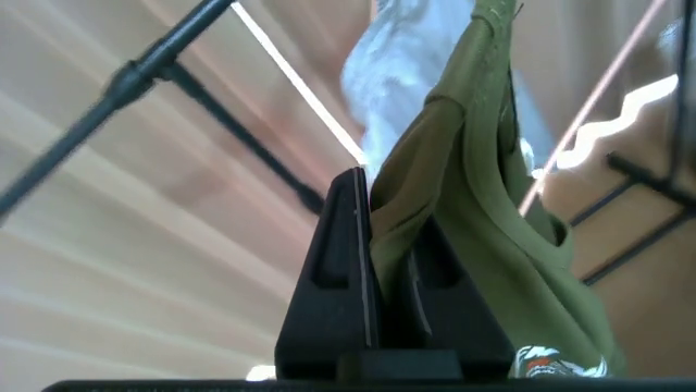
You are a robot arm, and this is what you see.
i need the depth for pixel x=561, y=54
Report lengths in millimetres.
Maybe 888 mm.
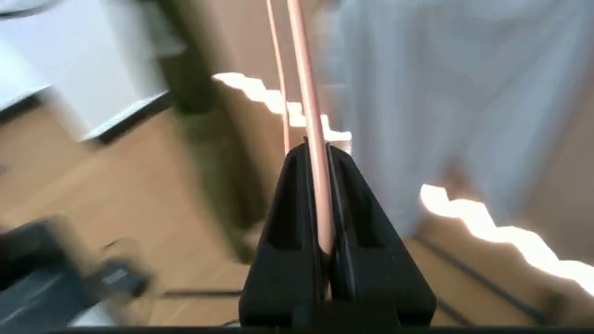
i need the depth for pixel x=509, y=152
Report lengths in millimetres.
Maybe 623 mm.
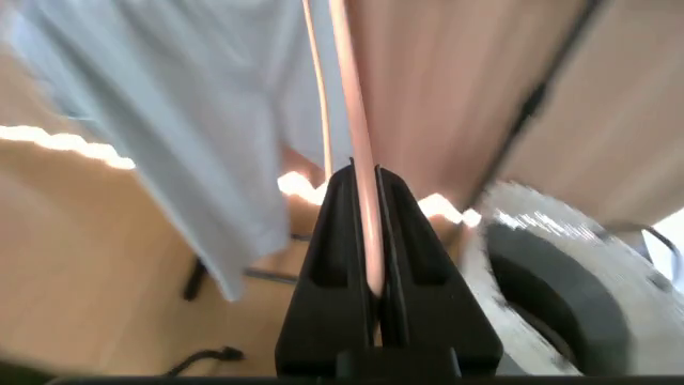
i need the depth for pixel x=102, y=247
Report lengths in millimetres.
Maybe 1133 mm.
